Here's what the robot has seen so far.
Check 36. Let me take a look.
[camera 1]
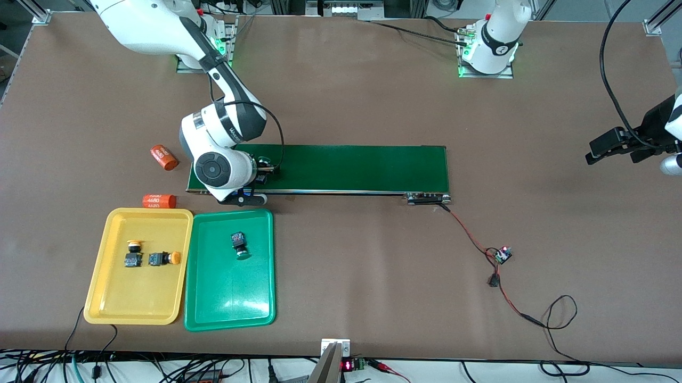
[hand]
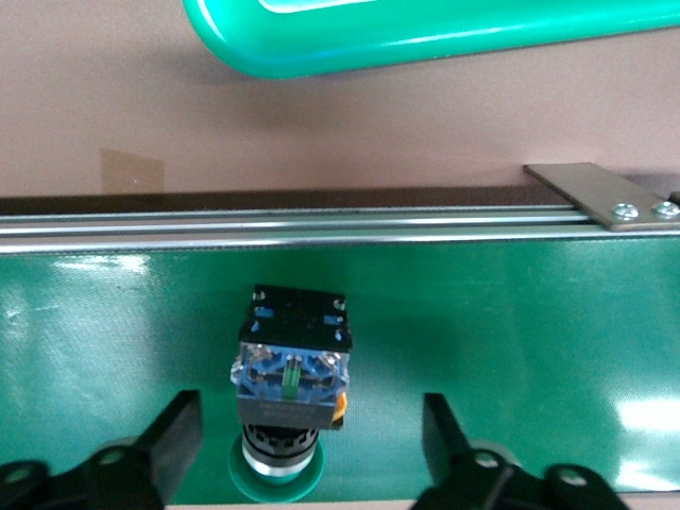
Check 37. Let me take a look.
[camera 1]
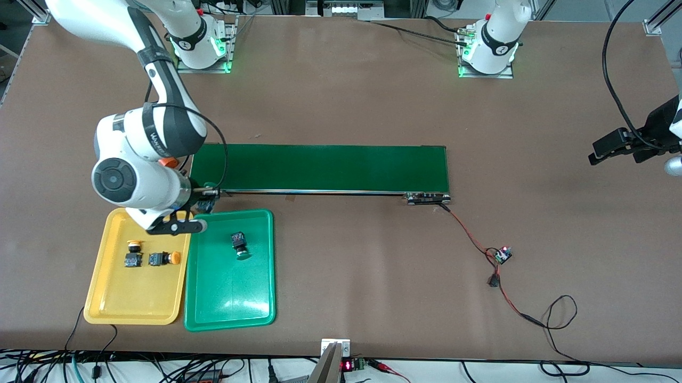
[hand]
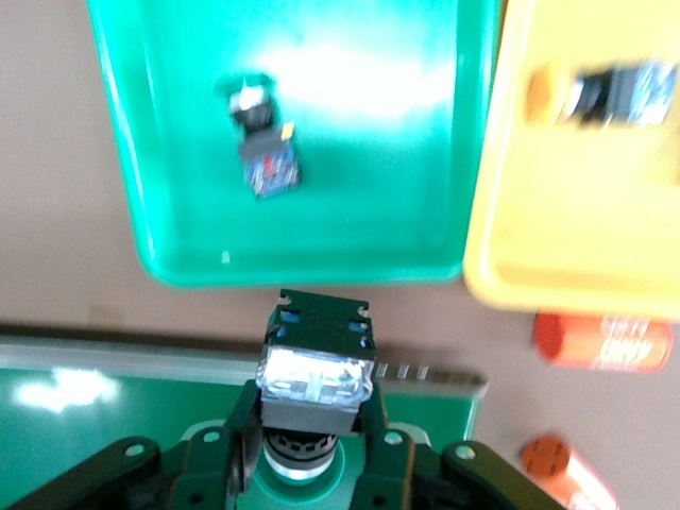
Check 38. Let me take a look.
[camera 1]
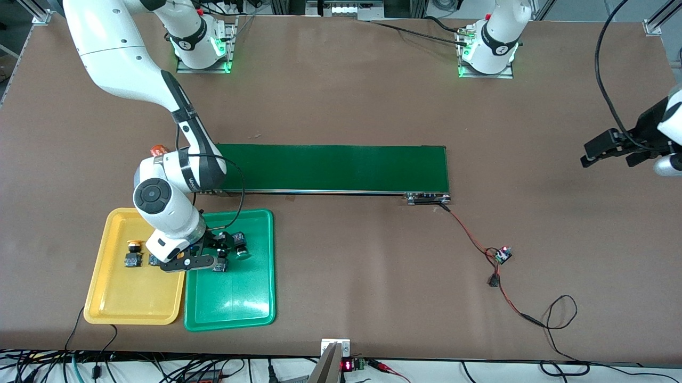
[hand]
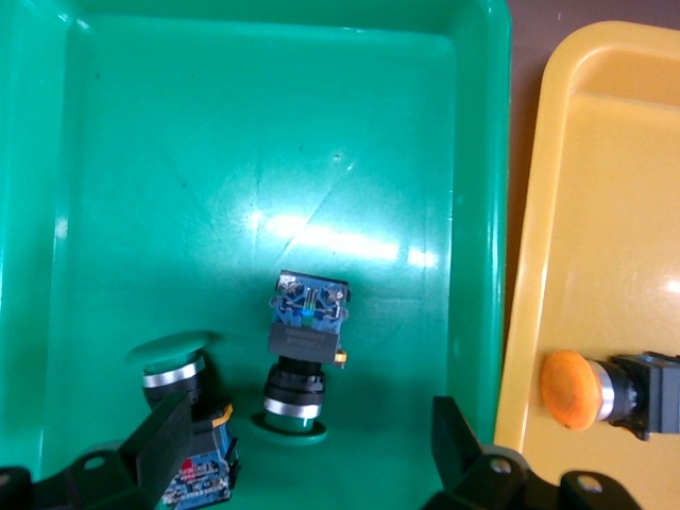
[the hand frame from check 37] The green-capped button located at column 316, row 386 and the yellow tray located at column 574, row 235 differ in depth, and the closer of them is the green-capped button.
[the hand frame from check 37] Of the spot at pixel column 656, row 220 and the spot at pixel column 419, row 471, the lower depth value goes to the spot at pixel column 419, row 471.
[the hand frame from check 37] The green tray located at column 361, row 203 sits 31 centimeters from the camera.
